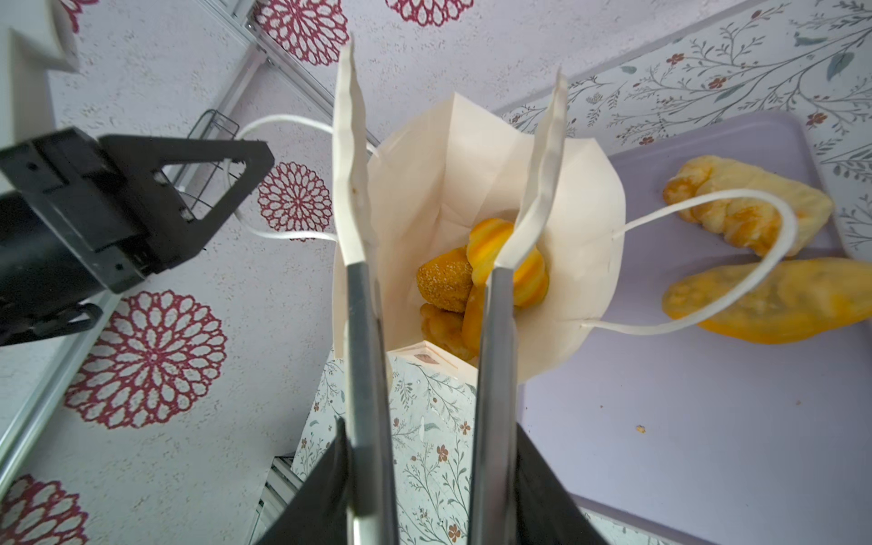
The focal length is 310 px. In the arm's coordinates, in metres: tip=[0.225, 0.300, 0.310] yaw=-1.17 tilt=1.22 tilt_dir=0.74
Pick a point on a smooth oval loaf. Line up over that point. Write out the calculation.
Smooth oval loaf: at (761, 316)
Spot straight below the gripper: (648, 473)
Gap right in the picture ≈ 0.119 m
Gap up in the picture ≈ 0.090 m
Picture right, in the arm's axes = (cos(yaw), sin(yaw)) = (cos(-1.17), sin(-1.17)) = (0.390, -0.921)
Picture up, in the arm's axes = (-sin(yaw), cos(yaw)) = (0.921, 0.390)
Move = gap right × picture right + gap up × picture up = 0.119 × (0.390, -0.921) + 0.090 × (0.921, 0.390) = (0.129, -0.074) m
New position = tip + move = (0.225, 0.300) + (0.129, -0.074) = (0.354, 0.226) m
Distance to move = √(0.129² + (-0.074)²) = 0.149 m
Lined up before moving (within 0.02 m)? 0.149 ≥ 0.02, so no
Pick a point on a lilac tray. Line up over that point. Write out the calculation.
Lilac tray: at (746, 466)
Spot straight below the gripper: (648, 473)
Gap right in the picture ≈ 0.068 m
Gap up in the picture ≈ 0.002 m
Picture right, in the arm's axes = (cos(yaw), sin(yaw)) = (cos(-1.17), sin(-1.17)) = (0.390, -0.921)
Picture up, in the arm's axes = (-sin(yaw), cos(yaw)) = (0.921, 0.390)
Move = gap right × picture right + gap up × picture up = 0.068 × (0.390, -0.921) + 0.002 × (0.921, 0.390) = (0.028, -0.062) m
New position = tip + move = (0.225, 0.300) + (0.028, -0.062) = (0.253, 0.238) m
Distance to move = √(0.028² + (-0.062)²) = 0.068 m
Lined up before moving (within 0.02 m)? 0.068 ≥ 0.02, so no
